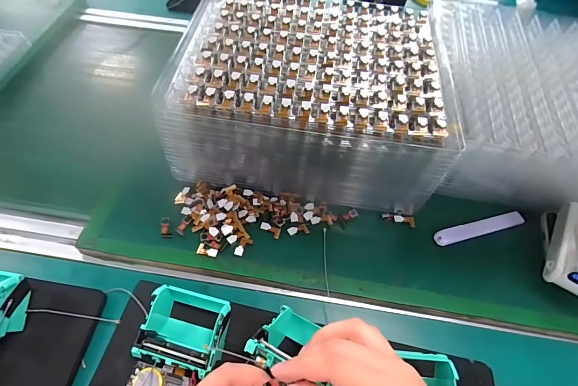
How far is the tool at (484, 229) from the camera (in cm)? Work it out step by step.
Opposite edges: (433, 240), (522, 216)
Real size across the line of sight ≈ 10.1 cm
Apparent size = √((522 − 433)² + (240 − 216)²) = 92 px
Focal length ≈ 330 px
Depth = focal length × real size / apparent size = 330 × 10.1 / 92 = 36.2 cm
